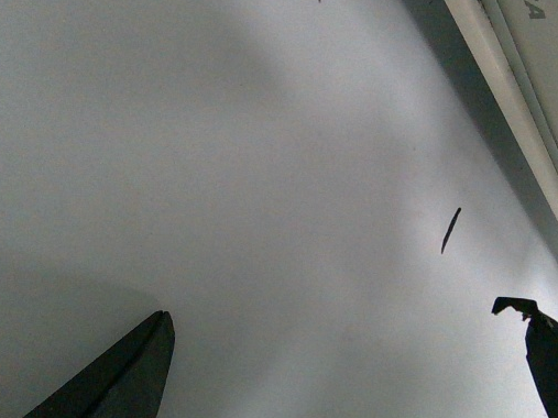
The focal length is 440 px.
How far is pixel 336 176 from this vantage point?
0.439 ft

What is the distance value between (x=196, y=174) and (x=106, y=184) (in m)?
0.02

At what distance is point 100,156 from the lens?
9.1cm

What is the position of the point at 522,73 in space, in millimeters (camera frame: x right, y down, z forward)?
(75, -42, 133)

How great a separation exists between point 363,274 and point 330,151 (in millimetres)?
43

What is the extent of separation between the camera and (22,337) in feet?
0.28

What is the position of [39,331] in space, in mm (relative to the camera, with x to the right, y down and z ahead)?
(-46, 24, 86)

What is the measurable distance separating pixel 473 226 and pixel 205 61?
5.64 inches

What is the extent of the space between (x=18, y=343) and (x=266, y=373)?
6.2 cm

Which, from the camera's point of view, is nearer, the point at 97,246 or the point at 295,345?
the point at 97,246

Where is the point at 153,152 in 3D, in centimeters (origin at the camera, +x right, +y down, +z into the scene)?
(-2.7, -1.2, 9.8)

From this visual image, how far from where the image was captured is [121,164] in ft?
0.31

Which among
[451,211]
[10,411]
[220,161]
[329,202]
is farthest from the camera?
[451,211]

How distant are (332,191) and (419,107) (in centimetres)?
5.4

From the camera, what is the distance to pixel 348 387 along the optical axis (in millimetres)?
145

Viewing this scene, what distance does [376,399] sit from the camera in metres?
0.16

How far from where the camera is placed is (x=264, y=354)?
120 mm

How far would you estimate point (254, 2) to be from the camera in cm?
11.1

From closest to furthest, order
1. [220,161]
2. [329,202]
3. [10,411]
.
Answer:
[10,411]
[220,161]
[329,202]

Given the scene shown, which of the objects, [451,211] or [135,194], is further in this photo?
[451,211]

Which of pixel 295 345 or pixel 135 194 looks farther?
pixel 295 345

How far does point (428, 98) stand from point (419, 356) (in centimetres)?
10.2

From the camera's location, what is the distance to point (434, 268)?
174mm
